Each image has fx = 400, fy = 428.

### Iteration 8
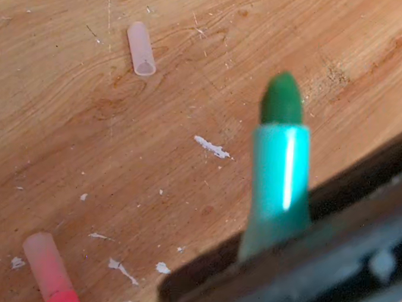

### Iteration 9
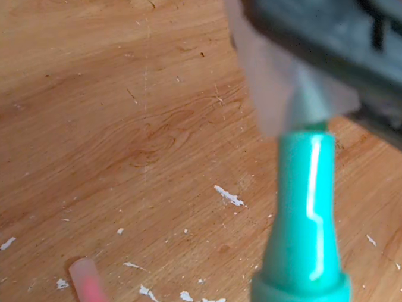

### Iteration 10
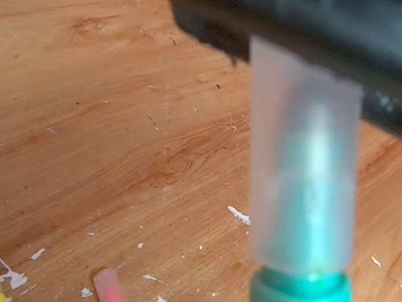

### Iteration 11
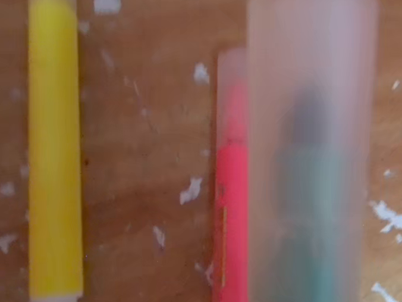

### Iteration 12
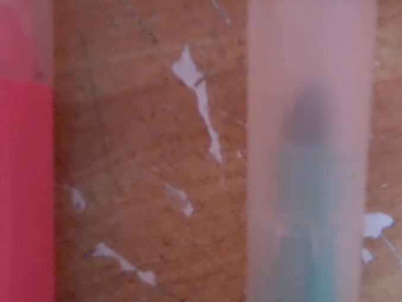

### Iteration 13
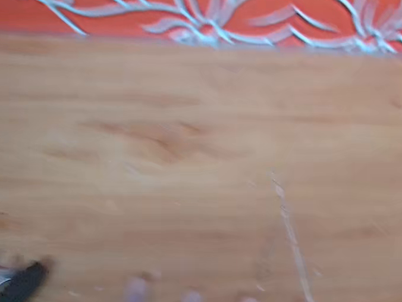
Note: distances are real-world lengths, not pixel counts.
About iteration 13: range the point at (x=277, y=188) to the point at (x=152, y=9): 287 millimetres
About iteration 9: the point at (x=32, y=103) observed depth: 361 millimetres
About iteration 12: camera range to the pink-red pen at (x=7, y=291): 79 millimetres
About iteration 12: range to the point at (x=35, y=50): 82 millimetres
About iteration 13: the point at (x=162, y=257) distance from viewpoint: 360 millimetres
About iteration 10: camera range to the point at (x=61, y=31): 463 millimetres
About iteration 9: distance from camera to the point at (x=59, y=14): 427 millimetres
